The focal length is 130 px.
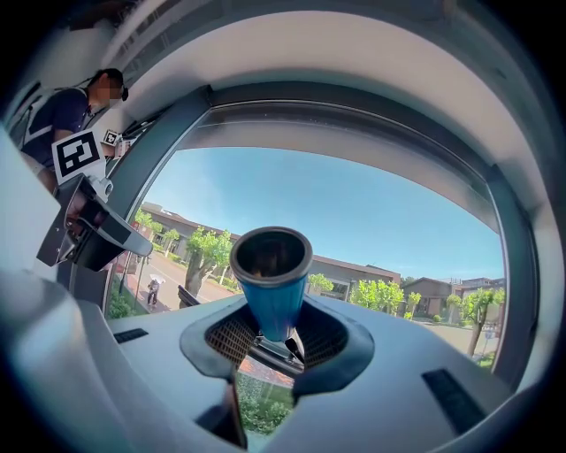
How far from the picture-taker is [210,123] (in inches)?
25.97

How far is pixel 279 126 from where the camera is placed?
623 mm

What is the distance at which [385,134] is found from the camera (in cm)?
44.0

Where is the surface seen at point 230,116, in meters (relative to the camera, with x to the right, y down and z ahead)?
(-0.282, -0.628, 0.585)

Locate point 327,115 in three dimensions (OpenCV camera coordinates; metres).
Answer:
(0.208, -0.506, 0.469)

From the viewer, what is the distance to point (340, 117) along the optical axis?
1.490 feet

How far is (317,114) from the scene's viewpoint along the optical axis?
18.98 inches

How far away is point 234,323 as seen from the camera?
0.213 feet

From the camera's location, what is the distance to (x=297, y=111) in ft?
1.604

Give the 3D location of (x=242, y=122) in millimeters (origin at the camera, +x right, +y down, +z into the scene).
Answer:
(-225, -625, 644)

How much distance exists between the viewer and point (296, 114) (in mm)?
513

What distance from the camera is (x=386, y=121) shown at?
15.01 inches

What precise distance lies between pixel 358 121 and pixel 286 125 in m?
0.364
